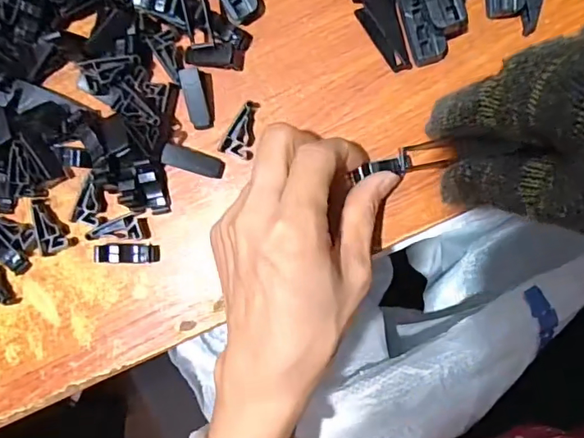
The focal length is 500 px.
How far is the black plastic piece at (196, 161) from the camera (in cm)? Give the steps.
Opposite edges: (161, 151), (224, 170)
True span ≈ 3.4 cm
Span in pixels = √((224 − 161)² + (170 − 151)²) = 66 px
Depth = focal length × true span / span in pixels = 500 × 3.4 / 66 = 25.8 cm
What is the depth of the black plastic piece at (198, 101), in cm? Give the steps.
Opposite edges: (191, 65), (200, 130)
True span ≈ 3.4 cm
Span in pixels = √((200 − 191)² + (130 − 65)²) = 66 px
Depth = focal length × true span / span in pixels = 500 × 3.4 / 66 = 25.8 cm
